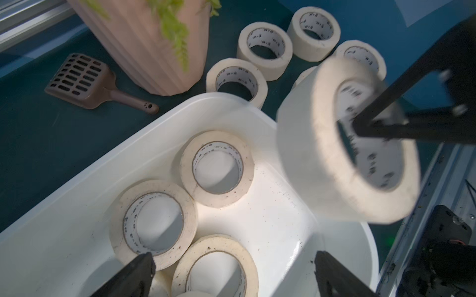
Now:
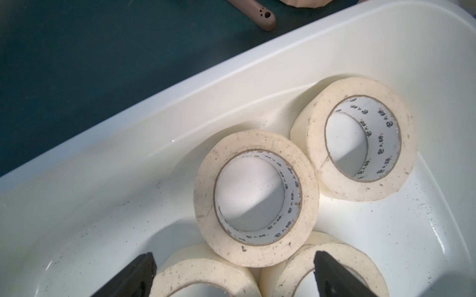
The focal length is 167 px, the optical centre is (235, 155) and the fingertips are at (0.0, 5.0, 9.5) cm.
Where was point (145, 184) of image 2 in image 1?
[81, 237]
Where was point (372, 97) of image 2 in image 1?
[219, 141]
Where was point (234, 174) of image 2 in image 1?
[149, 212]
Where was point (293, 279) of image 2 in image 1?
[185, 270]
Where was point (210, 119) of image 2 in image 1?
[113, 182]
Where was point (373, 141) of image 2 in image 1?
[238, 163]
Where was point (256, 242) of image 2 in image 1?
[158, 253]
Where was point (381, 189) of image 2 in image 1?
[235, 194]
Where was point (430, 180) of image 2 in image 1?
[280, 178]
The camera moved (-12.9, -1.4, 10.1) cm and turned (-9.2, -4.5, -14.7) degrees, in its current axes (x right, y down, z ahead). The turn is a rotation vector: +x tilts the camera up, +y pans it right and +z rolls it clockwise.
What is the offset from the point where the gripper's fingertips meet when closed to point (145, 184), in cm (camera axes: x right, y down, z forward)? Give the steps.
Same point in image 1: (81, 237)
Lens distortion: small
Without the rotation = (81, 237) rotated by (9.2, 4.5, 14.7) degrees = (99, 167)
Shift in x = 99 - 145 = -46 px
Pixels from centre = 99 - 235 = -136 px
Depth = (focal length × move right - pixels from centre × move ahead) / shift = (167 × (-12.9) - (-136) × 10.1) / (-46) = (-2154.3 - (-1373.6)) / (-46) = -780.7 / (-46) = 17.0 cm
Right of the camera ≈ -9.2 cm
Down from the camera ≈ 2.8 cm
From the fingertips = (right, down, depth) - fingertips = (-9.2, 2.8, 17.0) - (0.0, 5.0, 9.5) = (-9.2, -2.2, 7.5) cm
Between the fingers? no
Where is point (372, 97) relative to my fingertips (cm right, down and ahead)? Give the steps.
Same point in image 1: (219, 141)
Lens distortion: small
Without the rotation = (219, 141) rotated by (9.2, 4.5, 14.7) degrees = (239, 112)
Shift in x = 239 - 372 = -133 px
Pixels from centre = 239 - 235 = 4 px
Depth = (focal length × move right - pixels from centre × move ahead) / shift = (167 × (-12.9) - 4 × 10.1) / (-133) = (-2154.3 - 40.4) / (-133) = -2194.7 / (-133) = 16.5 cm
Right of the camera ≈ 13.6 cm
Down from the camera ≈ -5.4 cm
From the fingertips = (right, down, depth) - fingertips = (13.6, -5.4, 16.5) - (0.0, 5.0, 9.5) = (13.6, -10.4, 7.0) cm
Between the fingers? no
